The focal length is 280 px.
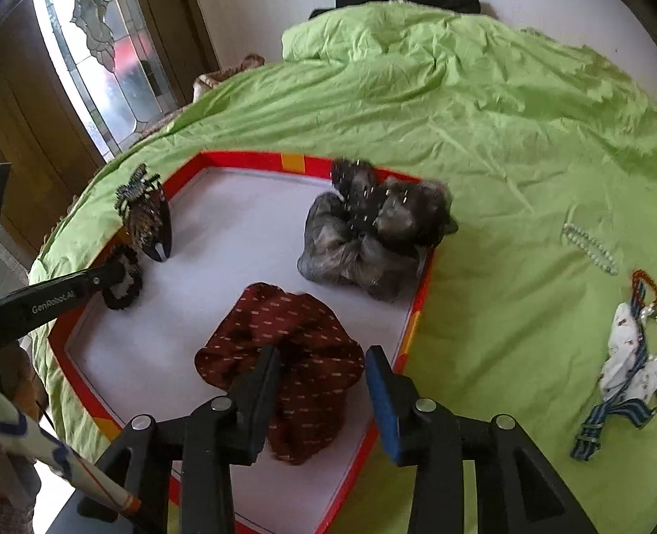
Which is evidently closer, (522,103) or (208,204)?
(208,204)

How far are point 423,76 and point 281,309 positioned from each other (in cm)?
45.3

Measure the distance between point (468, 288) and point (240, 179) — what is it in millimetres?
236

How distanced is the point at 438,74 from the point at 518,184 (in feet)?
0.89

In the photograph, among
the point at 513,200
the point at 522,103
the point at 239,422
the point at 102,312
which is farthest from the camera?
the point at 522,103

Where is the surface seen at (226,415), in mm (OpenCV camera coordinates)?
(-29, 43, 67)

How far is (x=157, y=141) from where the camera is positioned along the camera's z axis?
1.196 feet

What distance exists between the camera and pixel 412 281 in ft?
0.52

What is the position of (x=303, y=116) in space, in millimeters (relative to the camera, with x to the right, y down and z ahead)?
(-34, -217, 352)

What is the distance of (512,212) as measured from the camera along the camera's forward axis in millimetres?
211

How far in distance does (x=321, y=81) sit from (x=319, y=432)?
0.48 metres

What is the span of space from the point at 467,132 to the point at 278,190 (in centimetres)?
25.8

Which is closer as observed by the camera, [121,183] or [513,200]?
[513,200]

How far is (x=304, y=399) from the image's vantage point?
115mm

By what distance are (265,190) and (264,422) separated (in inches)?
8.52

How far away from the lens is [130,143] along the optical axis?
72.1 centimetres

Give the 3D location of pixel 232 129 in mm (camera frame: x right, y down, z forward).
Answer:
(-143, -210, 360)

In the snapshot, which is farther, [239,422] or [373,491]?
[373,491]

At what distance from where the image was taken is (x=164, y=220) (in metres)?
0.20

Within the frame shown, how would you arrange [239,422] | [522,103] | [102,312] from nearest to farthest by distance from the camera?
[239,422] → [102,312] → [522,103]

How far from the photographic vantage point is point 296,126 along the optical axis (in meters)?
0.34

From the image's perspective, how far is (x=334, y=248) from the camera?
0.17 m

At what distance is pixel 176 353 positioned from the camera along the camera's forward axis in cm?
15.7
